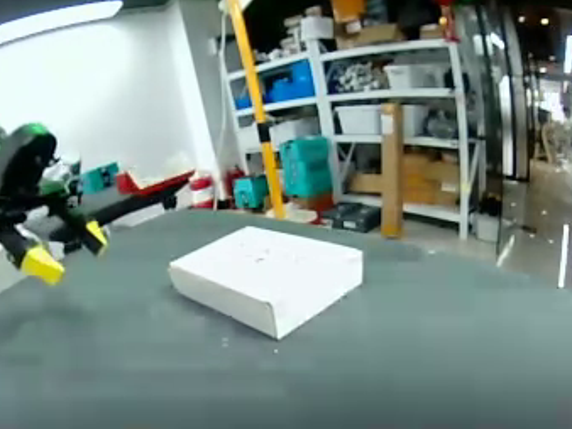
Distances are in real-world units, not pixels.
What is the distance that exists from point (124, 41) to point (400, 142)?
2.726m

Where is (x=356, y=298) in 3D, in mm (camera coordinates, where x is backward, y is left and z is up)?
(-394, -81, -93)

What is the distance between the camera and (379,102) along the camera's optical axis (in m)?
2.619

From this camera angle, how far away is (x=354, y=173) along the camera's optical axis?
10.160ft

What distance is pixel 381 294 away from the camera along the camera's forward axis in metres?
0.394

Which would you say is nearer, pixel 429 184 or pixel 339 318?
pixel 339 318

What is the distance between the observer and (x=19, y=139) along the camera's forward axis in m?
0.281

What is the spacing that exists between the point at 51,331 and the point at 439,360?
1.674 ft

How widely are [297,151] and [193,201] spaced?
54.41 inches

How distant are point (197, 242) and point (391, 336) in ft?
1.502

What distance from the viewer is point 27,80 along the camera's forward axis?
2394 millimetres

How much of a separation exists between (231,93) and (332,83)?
1.175 metres

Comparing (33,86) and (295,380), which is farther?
(33,86)

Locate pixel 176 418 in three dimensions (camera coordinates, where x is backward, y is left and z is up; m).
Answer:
(-0.247, 0.090, -0.165)

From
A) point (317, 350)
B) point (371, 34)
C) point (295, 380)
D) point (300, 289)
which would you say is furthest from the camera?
point (371, 34)

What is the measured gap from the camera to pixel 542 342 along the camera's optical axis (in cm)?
26.9

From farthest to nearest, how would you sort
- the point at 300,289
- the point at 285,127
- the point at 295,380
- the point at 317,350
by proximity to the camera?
the point at 285,127 > the point at 300,289 > the point at 317,350 > the point at 295,380

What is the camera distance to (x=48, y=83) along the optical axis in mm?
2537

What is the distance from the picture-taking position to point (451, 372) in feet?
0.846

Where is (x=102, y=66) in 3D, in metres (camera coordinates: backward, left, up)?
(-2.896, 1.658, 1.551)

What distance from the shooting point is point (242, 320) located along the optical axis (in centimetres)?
37.6

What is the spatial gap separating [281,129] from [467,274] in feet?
9.677

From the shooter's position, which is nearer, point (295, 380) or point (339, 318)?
point (295, 380)
